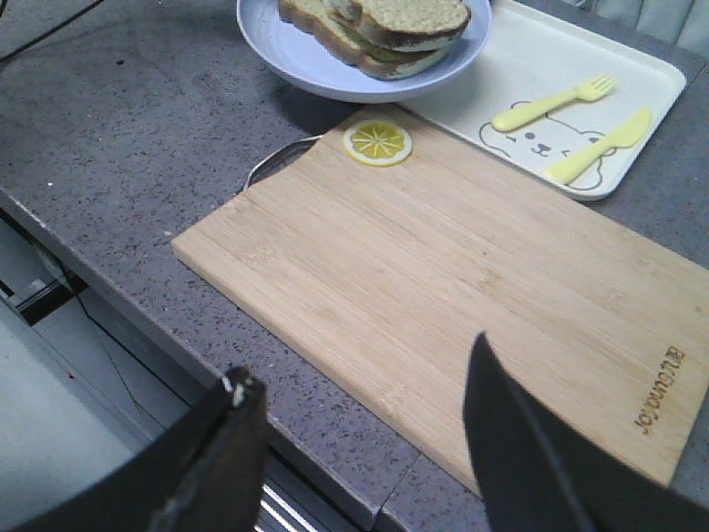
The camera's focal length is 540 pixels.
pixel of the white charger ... Not found
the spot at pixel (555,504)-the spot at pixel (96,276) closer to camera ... The spot at pixel (555,504)
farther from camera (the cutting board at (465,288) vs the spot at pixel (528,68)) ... The spot at pixel (528,68)
